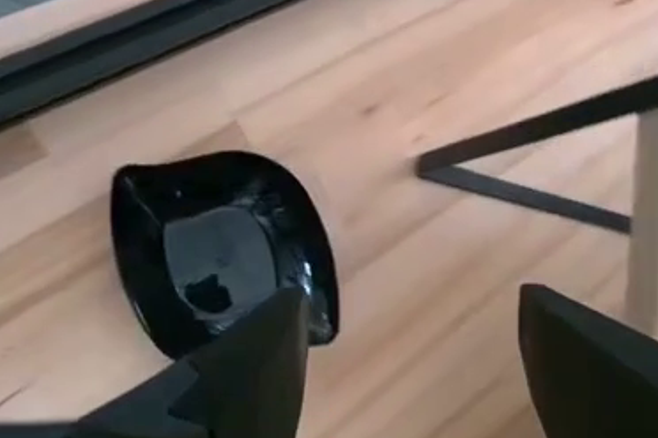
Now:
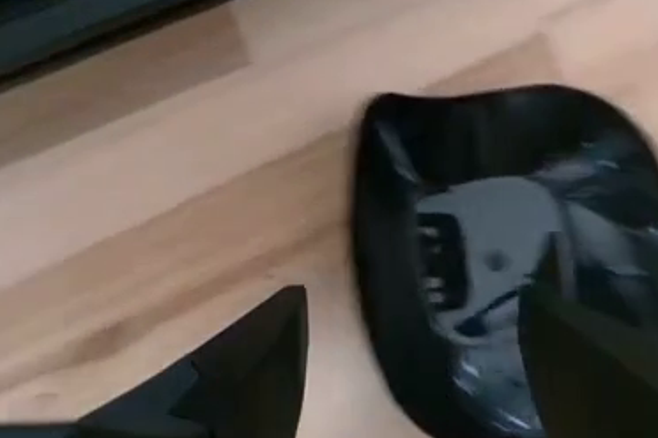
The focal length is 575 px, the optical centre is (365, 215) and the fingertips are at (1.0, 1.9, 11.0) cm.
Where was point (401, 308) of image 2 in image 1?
[161, 298]
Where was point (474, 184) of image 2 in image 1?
[205, 214]
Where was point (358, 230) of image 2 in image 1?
[118, 247]
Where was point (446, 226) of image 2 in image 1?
[187, 242]
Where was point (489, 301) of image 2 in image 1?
[223, 287]
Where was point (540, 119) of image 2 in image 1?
[225, 171]
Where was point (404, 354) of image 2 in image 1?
[170, 326]
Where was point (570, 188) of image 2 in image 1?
[257, 210]
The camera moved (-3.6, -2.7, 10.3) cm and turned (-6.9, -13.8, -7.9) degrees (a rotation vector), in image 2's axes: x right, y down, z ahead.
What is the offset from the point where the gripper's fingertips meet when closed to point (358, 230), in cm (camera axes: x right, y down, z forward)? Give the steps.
Match in image 1: (118, 247)
Lens distortion: small
With the camera's turn undone = (118, 247) rotated by (6.9, 13.8, 7.9) degrees = (271, 155)
Shift in x = 271 − 358 = -87 px
Pixels from centre = 271 − 365 = -94 px
Depth = (focal length × move right − pixels from centre × move ahead) ÷ shift = (575 × (-3.6) − (-94) × 10.3) ÷ (-87) = (-2070 − (-968.2)) ÷ (-87) = -1101.8 ÷ (-87) = 12.7 cm
Right of the camera = (x − centre x) × depth ÷ focal length = (358 − 365) × 12.7 ÷ 575 = -0.2 cm
Down from the camera = (y − centre y) × depth ÷ focal length = (230 − 215) × 12.7 ÷ 575 = 0.3 cm
From the fingertips = (right, down, depth) − fingertips = (-0.2, 0.3, 12.7) − (1.0, 1.9, 11.0) = (-1.2, -1.6, 1.7) cm
Is that point where the fingertips would close? no
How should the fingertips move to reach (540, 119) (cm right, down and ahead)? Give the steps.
Match in image 1: (225, 171)
Lens distortion: small
With the camera's turn undone = (225, 171) rotated by (6.9, 13.8, 7.9) degrees = (377, 93)
Shift in x = 377 − 540 = -163 px
Pixels from centre = 377 − 365 = 12 px
Depth = (focal length × move right − pixels from centre × move ahead) ÷ shift = (575 × (-3.6) − 12 × 10.3) ÷ (-163) = (-2070 − 123.6) ÷ (-163) = -2193.6 ÷ (-163) = 13.5 cm
Right of the camera = (x − centre x) × depth ÷ focal length = (540 − 365) × 13.5 ÷ 575 = 4.1 cm
Down from the camera = (y − centre y) × depth ÷ focal length = (119 − 215) × 13.5 ÷ 575 = -2.3 cm
From the fingertips = (right, down, depth) − fingertips = (4.1, -2.3, 13.5) − (1.0, 1.9, 11.0) = (3.1, -4.2, 2.5) cm
Is that point where the fingertips would close? no
